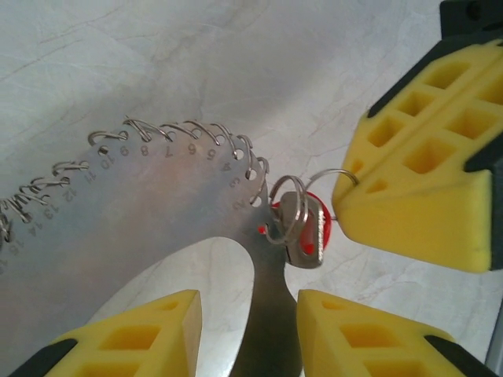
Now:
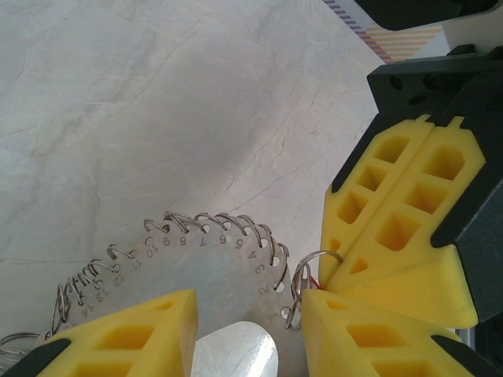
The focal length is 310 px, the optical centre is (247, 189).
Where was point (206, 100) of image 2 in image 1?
[303, 47]
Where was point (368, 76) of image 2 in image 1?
moved
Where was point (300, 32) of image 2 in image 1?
[401, 0]
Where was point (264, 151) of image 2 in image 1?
[348, 109]
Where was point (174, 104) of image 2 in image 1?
[275, 44]
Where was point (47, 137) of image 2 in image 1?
[165, 47]
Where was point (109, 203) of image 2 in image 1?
[209, 120]
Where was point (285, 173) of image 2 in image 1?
hidden
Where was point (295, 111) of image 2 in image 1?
[382, 79]
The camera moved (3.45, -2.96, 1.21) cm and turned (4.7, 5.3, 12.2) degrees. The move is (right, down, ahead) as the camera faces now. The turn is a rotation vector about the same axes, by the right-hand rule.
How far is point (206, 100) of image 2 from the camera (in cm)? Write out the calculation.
Same point in image 1: (303, 47)
Lens distortion: small
Corrected for the turn = (303, 47) rotated by (-4.7, -5.3, -12.2) degrees = (245, 72)
Parallax in x = 245 - 206 = 39 px
Pixels from centre = 245 - 247 = -2 px
Depth = (focal length * move right - pixels from centre * move ahead) / parallax = (310 * 3.45 - (-2) * 1.21) / 39 = (1069.5 - (-2.42)) / 39 = 1071.92 / 39 = 27.5 cm
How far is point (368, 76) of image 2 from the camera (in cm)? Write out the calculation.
Same point in image 1: it moved, so can't triangulate
Estimated depth ~ 13.7 cm
